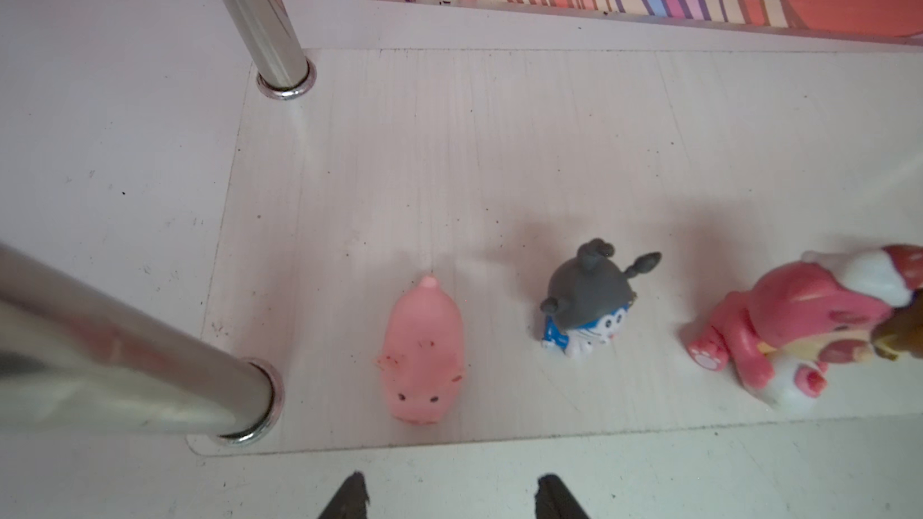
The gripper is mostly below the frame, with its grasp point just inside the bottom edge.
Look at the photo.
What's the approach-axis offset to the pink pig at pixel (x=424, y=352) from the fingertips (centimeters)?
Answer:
4.8 cm
